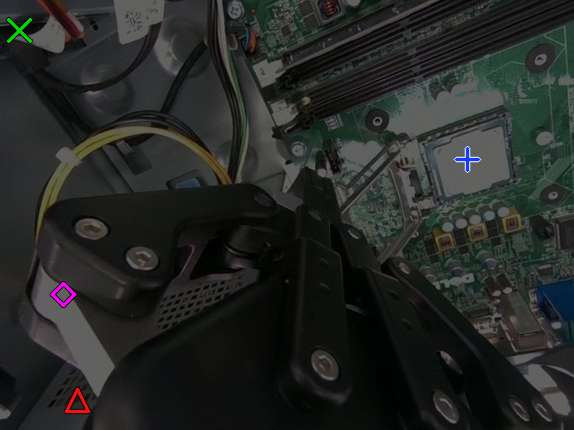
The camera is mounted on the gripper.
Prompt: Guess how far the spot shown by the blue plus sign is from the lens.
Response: 7.2 inches, roughly.

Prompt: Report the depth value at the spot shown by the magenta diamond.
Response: That's 2.8 inches.

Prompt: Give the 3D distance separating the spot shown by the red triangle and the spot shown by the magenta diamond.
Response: roughly 3.0 inches

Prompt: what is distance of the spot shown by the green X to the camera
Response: About 4.6 inches from the camera.

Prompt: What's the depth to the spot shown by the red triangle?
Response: 4.8 inches, roughly.

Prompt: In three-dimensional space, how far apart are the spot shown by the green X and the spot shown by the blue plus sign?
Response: About 7.8 inches.

